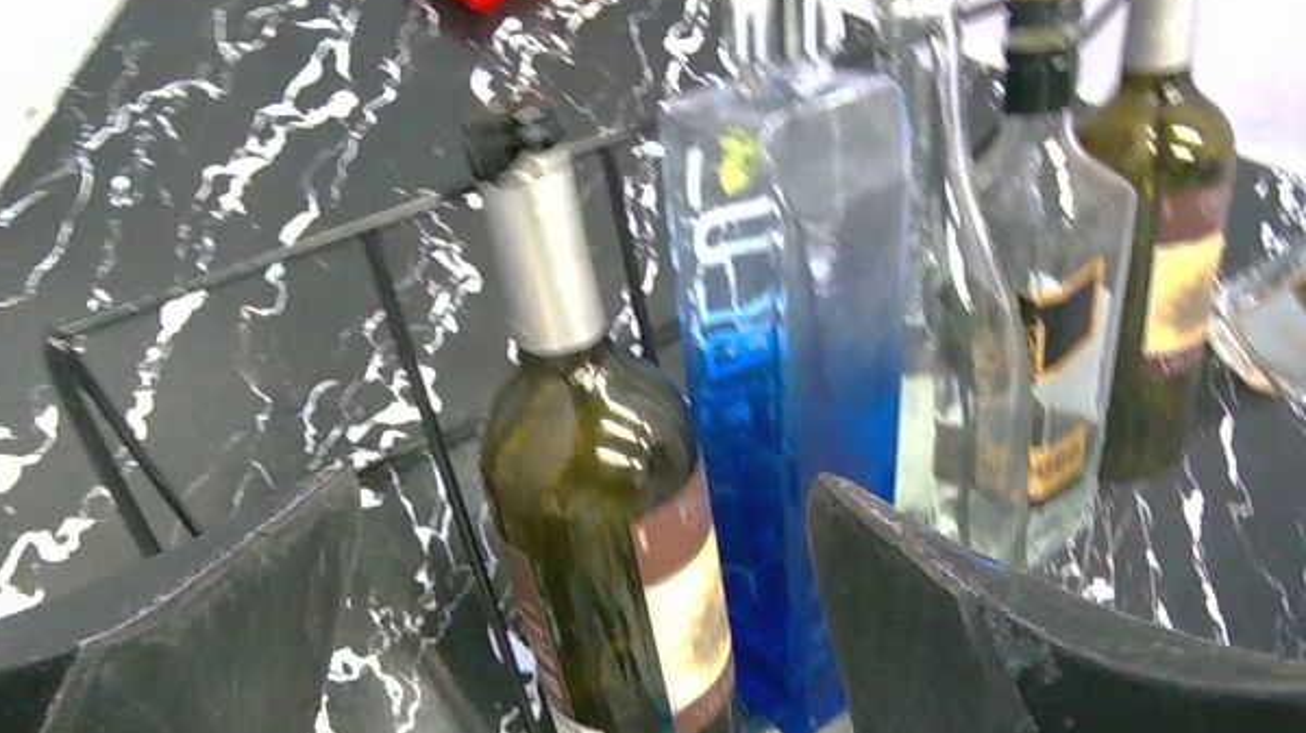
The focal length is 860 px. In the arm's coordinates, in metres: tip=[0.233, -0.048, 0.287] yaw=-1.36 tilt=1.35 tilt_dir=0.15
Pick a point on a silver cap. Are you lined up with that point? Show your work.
Silver cap: pixel (534, 205)
Going straight down, the gripper lands at: (439, 692)
Gap right in the image ~ -0.003 m
Gap up in the image ~ 0.100 m
Image right, in the arm's axes = (cos(yaw), sin(yaw)) = (cos(-1.36), sin(-1.36)) = (0.209, -0.978)
Image up, in the arm's axes = (-sin(yaw), cos(yaw)) = (0.978, 0.209)
Move = gap right * image right + gap up * image up = -0.003 * (0.209, -0.978) + 0.100 * (0.978, 0.209) = (0.097, 0.024) m
Target = tip + move = (0.233, -0.048) + (0.097, 0.024) = (0.330, -0.024) m
Length of the move = sqrt(0.097**2 + 0.024**2) = 0.100 m
Lined up (within 0.02 m)? 0.100 >= 0.02, so no
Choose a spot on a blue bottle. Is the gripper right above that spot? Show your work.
Blue bottle: pixel (786, 162)
Going straight down, the gripper lands at: (439, 692)
Gap right in the image ~ 0.068 m
Gap up in the image ~ 0.120 m
Image right, in the arm's axes = (cos(yaw), sin(yaw)) = (cos(-1.36), sin(-1.36)) = (0.209, -0.978)
Image up, in the arm's axes = (-sin(yaw), cos(yaw)) = (0.978, 0.209)
Move = gap right * image right + gap up * image up = 0.068 * (0.209, -0.978) + 0.120 * (0.978, 0.209) = (0.132, -0.041) m
Target = tip + move = (0.233, -0.048) + (0.132, -0.041) = (0.365, -0.089) m
Length of the move = sqrt(0.132**2 + (-0.041)**2) = 0.138 m
Lined up (within 0.02 m)? 0.138 >= 0.02, so no
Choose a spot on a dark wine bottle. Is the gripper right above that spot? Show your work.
Dark wine bottle: pixel (593, 470)
Going straight down, the gripper lands at: (439, 692)
Gap right in the image ~ 0.027 m
Gap up in the image ~ 0.043 m
Image right, in the arm's axes = (cos(yaw), sin(yaw)) = (cos(-1.36), sin(-1.36)) = (0.209, -0.978)
Image up, in the arm's axes = (-sin(yaw), cos(yaw)) = (0.978, 0.209)
Move = gap right * image right + gap up * image up = 0.027 * (0.209, -0.978) + 0.043 * (0.978, 0.209) = (0.048, -0.017) m
Target = tip + move = (0.233, -0.048) + (0.048, -0.017) = (0.281, -0.065) m
Length of the move = sqrt(0.048**2 + (-0.017)**2) = 0.051 m
Lined up (within 0.02 m)? 0.051 >= 0.02, so no
